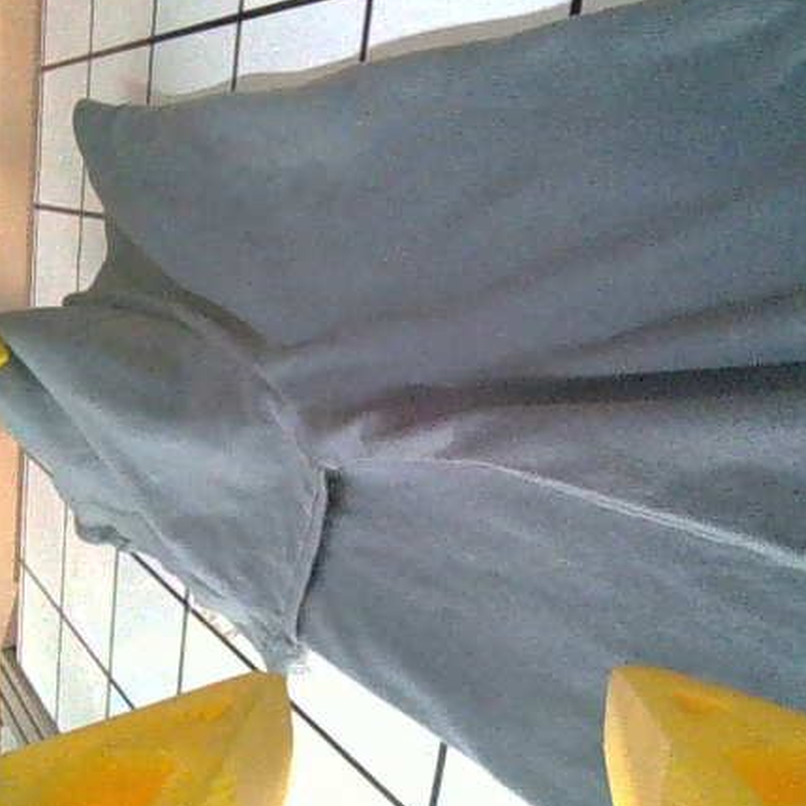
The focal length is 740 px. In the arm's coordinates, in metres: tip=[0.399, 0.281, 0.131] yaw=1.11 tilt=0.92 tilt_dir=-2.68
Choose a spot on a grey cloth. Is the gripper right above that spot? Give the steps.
Grey cloth: at (630, 309)
Spot straight below the gripper: (800, 589)
Error right in the picture ~ -0.039 m
Error up in the picture ~ 0.071 m
Picture right, in the arm's axes = (cos(yaw), sin(yaw)) = (cos(1.11), sin(1.11)) = (0.445, 0.896)
Picture up, in the arm's axes = (-sin(yaw), cos(yaw)) = (-0.896, 0.445)
Move = error right * picture right + error up * picture up = -0.039 * (0.445, 0.896) + 0.071 * (-0.896, 0.445) = (-0.081, -0.003) m
Goal = tip + move = (0.399, 0.281) + (-0.081, -0.003) = (0.318, 0.278) m
Distance to move = sqrt((-0.081)**2 + (-0.003)**2) = 0.081 m
Lined up (within 0.02 m)? 0.081 >= 0.02, so no
